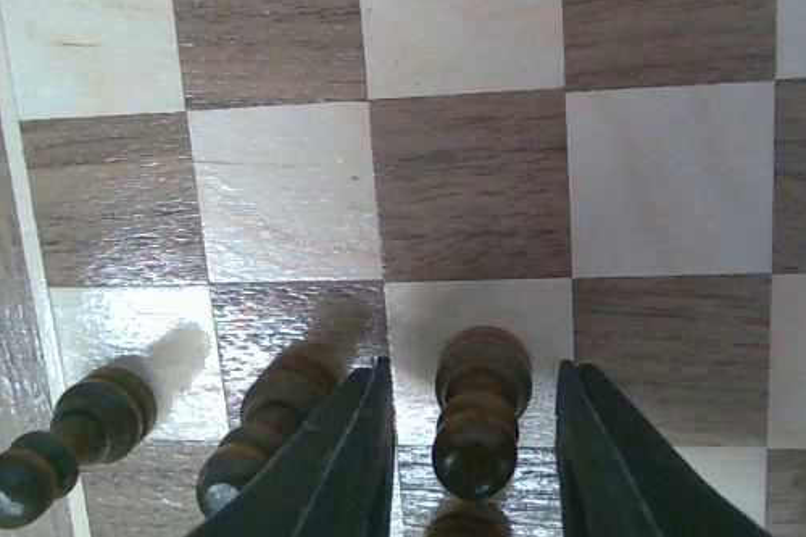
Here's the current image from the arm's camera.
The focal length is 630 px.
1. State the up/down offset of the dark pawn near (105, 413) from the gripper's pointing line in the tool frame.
0.4 inches down.
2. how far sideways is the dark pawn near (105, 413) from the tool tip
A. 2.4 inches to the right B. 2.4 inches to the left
B.
